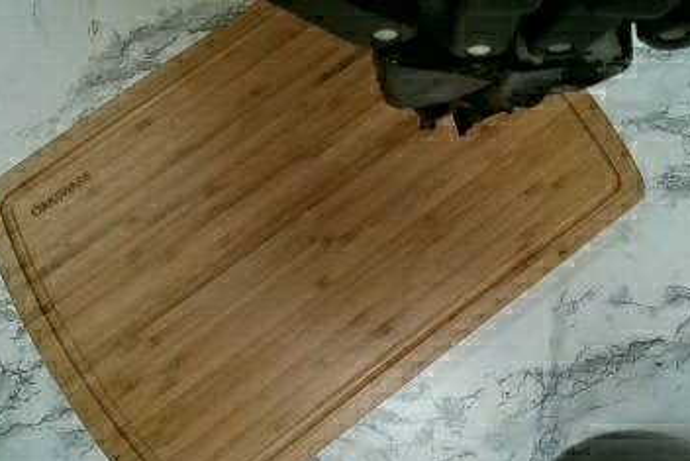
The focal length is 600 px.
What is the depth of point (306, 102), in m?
0.449
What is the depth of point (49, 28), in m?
0.494
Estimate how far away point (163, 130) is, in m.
0.450
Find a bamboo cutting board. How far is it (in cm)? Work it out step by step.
Location: (308, 265)
Endpoints: (191, 47), (414, 372)
Apparent size = sqrt((414 - 191)^2 + (372 - 47)^2) = 394 px
True size ≈ 29.2 cm
Depth = focal length * true size / apparent size = 600 * 29.2 / 394 = 44.5 cm
